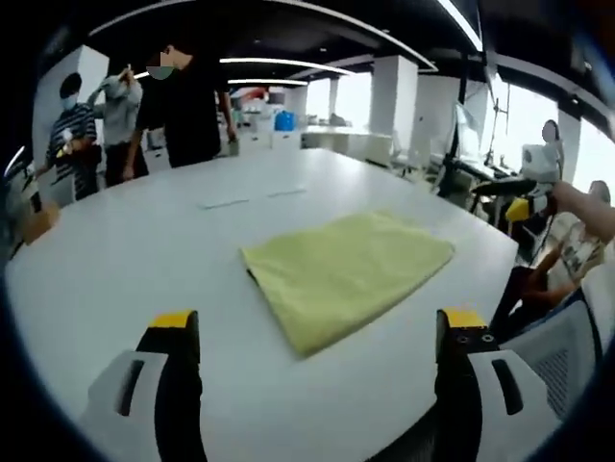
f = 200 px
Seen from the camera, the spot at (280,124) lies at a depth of 2.4 m.
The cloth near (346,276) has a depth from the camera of 0.3 m.
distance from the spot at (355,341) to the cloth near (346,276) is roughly 0.1 m
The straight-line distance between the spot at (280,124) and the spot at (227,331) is 2.6 m.
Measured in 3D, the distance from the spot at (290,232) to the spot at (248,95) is 6.3 m.
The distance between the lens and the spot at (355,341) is 0.2 m.
